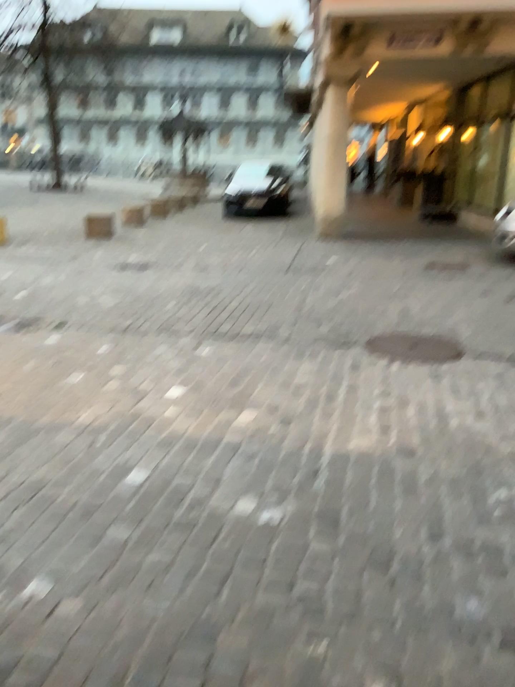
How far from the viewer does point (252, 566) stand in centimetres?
193

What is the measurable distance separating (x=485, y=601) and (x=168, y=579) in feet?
3.31

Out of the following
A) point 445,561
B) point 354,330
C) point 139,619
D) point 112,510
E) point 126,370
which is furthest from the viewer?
point 354,330

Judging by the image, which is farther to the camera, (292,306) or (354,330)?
(292,306)

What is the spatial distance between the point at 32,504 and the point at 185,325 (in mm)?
2376

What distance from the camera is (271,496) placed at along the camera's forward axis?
2.34 meters

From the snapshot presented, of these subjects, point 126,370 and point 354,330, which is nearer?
point 126,370

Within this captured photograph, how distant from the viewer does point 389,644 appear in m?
1.61

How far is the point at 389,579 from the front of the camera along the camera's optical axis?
1891 millimetres

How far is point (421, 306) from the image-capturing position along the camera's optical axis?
4.91 meters

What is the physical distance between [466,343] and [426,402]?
1.14 meters

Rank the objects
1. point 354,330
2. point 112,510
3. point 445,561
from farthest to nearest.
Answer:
point 354,330, point 112,510, point 445,561

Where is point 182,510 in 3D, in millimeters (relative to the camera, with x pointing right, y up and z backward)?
(-292, -685, -2242)

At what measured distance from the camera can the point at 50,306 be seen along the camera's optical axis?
4.76 metres

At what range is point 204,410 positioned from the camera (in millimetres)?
3168

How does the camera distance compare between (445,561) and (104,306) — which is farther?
(104,306)

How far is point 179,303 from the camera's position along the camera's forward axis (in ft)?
15.9

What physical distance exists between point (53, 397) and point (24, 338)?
1.15m

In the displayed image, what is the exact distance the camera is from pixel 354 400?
3344 millimetres

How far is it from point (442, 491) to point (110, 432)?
1633mm

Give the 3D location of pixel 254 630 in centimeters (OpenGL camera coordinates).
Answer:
(0, -85, -164)

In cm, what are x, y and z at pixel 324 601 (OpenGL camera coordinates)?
(21, -83, -178)

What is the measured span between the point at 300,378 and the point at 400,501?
1402 millimetres
